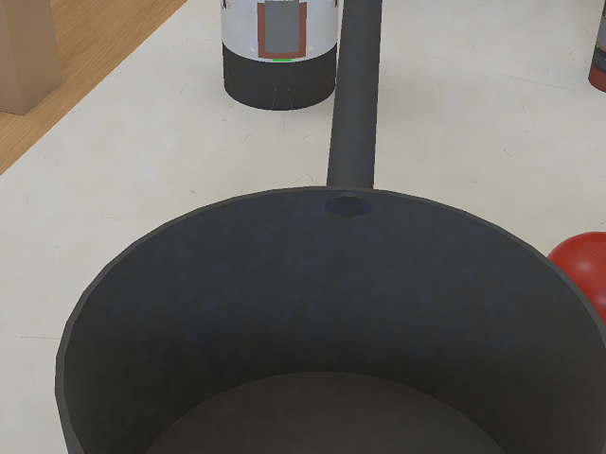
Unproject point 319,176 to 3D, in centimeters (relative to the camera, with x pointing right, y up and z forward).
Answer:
(1.1, 3.4, 63.1)

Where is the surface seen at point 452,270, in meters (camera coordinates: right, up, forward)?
(0.067, -0.019, 0.420)

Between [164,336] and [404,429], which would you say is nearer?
[164,336]

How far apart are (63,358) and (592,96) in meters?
0.52

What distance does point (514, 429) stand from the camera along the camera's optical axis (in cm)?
42.6

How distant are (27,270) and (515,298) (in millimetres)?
292

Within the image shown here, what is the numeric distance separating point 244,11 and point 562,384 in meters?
0.39

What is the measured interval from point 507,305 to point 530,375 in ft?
0.11

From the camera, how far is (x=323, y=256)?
0.44 meters

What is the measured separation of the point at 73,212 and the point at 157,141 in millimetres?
97

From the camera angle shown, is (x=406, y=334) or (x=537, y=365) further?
(x=406, y=334)

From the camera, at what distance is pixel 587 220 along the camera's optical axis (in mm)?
594

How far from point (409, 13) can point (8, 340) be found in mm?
499

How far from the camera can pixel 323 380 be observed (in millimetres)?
474

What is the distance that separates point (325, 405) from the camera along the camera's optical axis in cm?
46.1

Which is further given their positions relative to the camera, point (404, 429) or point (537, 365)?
point (404, 429)

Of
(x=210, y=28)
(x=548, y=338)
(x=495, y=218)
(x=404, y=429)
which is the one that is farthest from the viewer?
(x=210, y=28)

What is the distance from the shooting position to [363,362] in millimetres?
473

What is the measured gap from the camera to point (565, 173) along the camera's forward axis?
63.8cm

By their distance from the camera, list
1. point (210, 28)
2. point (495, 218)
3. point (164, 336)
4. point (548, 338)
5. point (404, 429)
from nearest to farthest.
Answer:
point (548, 338)
point (164, 336)
point (404, 429)
point (495, 218)
point (210, 28)

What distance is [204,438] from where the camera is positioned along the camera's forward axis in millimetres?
443

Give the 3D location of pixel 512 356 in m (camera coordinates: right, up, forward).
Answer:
(0.093, -0.057, 0.412)

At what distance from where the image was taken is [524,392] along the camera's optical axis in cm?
41.2
